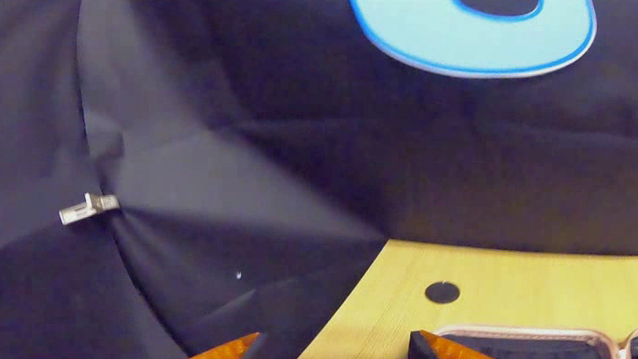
Is it more than 40 cm from the camera to the spot at x=523, y=28?
=> No
The spot at x=305, y=288 from the spot at x=300, y=199, distance, in cm?
=> Around 21.4 cm
Please determine how far apart the spot at x=542, y=71 and the spot at x=523, y=28 are. Give it in cm.
=> Around 5.7 cm
Compute the depth of the spot at x=542, y=71 in camera coordinates. Give it in cm.
=> Around 22.2 cm
How far from the camera would you say the spot at x=305, y=288 is, in cm?
=> Around 54.9 cm
Give me the range from the camera to the spot at x=418, y=23. Give it in cm.
=> Around 25.2 cm
Guess how far the spot at x=417, y=183 is from the lens. Give it in cm.
=> Around 40.6 cm
